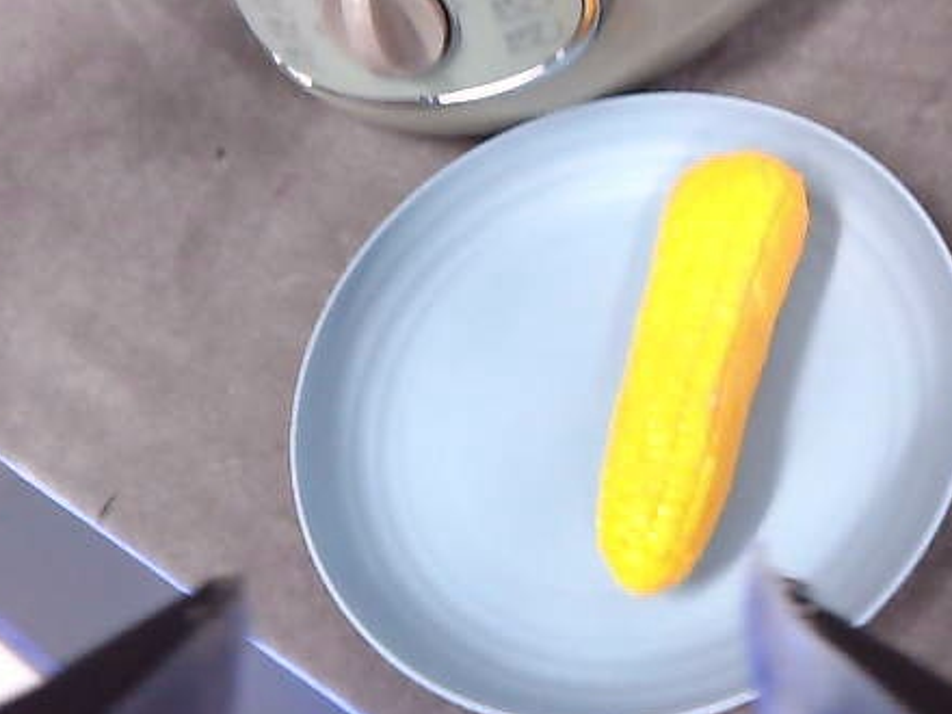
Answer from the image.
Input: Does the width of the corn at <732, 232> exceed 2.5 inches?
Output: nope
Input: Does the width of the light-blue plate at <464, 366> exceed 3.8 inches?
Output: yep
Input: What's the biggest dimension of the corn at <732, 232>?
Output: 5.1 inches or so.
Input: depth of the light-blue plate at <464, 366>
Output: I'd say 12.8 inches.
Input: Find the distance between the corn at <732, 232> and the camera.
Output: Looks like 10.6 inches.
